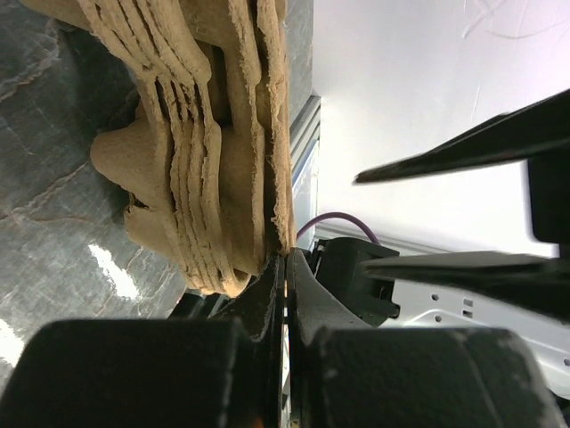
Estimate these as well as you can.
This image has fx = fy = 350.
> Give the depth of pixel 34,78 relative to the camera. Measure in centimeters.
About 12.5 centimeters from the camera.
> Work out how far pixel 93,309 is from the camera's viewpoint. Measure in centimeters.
Estimated at 17.8 centimeters.
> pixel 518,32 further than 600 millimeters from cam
no
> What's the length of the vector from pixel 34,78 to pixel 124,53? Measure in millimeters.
49 millimeters
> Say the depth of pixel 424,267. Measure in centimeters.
It's about 14.0 centimeters away.
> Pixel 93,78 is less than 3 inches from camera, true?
no
